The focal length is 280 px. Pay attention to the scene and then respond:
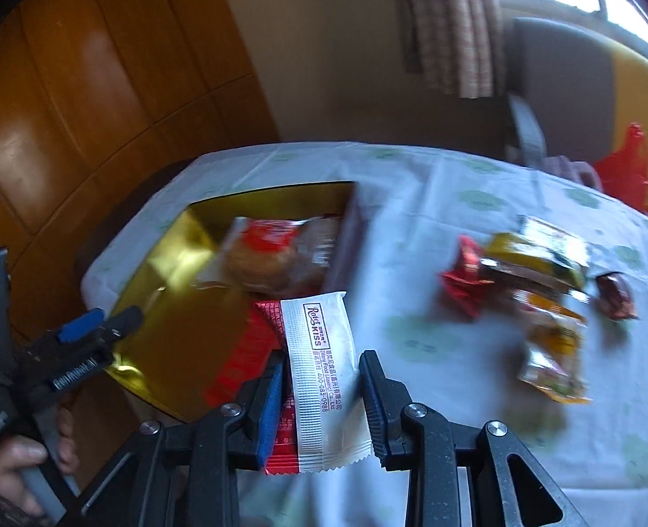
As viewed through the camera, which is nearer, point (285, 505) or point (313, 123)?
point (285, 505)

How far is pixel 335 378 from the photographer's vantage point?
10.5cm

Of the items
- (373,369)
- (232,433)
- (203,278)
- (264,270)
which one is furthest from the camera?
(203,278)

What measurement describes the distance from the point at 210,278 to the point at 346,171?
0.268 metres

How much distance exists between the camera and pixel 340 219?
0.300 metres

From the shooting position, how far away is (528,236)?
0.236 m

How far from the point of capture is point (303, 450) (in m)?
0.089

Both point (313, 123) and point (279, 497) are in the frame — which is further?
point (313, 123)

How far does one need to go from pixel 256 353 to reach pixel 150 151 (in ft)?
4.376

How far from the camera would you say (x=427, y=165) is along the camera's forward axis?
0.388 metres

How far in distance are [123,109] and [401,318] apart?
1.415 meters

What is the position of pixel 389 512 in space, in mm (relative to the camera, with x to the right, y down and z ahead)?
(45, 164, 122)

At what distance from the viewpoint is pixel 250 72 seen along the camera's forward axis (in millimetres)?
1418

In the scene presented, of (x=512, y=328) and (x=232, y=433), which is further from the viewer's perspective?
(x=512, y=328)

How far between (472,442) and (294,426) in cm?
6.7

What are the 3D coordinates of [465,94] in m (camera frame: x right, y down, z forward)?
(0.498, -0.611, 0.747)

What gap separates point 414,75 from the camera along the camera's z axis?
1.031m

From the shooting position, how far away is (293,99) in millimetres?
1504

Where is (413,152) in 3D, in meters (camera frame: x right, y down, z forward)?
(0.152, -0.192, 0.425)

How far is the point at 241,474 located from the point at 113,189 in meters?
1.313

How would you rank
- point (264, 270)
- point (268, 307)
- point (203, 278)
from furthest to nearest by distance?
point (203, 278), point (264, 270), point (268, 307)

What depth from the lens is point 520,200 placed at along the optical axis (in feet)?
0.971

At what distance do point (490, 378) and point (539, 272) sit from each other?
0.103m
